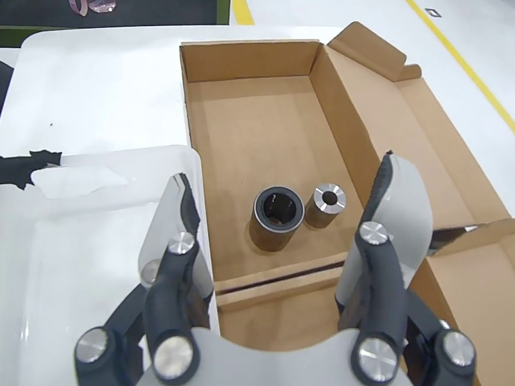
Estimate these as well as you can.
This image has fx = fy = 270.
<question>Is the small silver cylinder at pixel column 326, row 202 narrow enough to fit in the gripper, which opens to 7.6 centimeters?</question>
<answer>yep</answer>
<question>The small silver cylinder is fixed in place; which horizontal direction should the white tray at pixel column 30, row 269 be shifted to reach it?</question>
<answer>right</answer>
<question>To reach the small silver cylinder, which vertical direction in the picture must the white tray at pixel column 30, row 269 travel?</question>
<answer>up</answer>
